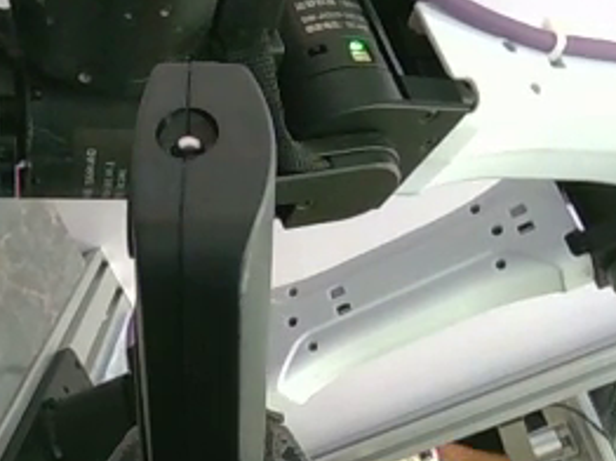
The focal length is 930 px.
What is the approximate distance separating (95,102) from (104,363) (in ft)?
1.65

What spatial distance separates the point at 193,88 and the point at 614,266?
1.398 feet

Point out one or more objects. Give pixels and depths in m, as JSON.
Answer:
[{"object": "remote control", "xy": [201, 295], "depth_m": 0.080}]

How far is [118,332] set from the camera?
0.80 m

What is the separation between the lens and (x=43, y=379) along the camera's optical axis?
60.1 cm

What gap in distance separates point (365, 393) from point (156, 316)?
85.8 cm

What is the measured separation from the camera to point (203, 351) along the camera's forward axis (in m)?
0.08

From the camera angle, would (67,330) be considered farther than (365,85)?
Yes

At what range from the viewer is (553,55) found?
362 millimetres

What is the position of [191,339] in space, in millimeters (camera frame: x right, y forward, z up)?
(-11, 83, -10)

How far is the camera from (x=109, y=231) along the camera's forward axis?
84.3cm

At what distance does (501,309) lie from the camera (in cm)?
89.9

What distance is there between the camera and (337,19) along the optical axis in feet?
1.00

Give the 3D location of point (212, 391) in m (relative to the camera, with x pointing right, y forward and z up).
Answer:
(-0.009, 0.086, -0.015)

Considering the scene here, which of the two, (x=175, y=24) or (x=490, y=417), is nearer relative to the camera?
(x=175, y=24)

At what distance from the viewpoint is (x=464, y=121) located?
0.33 meters

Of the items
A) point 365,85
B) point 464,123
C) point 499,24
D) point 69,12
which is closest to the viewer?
point 69,12

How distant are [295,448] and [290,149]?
0.525 ft
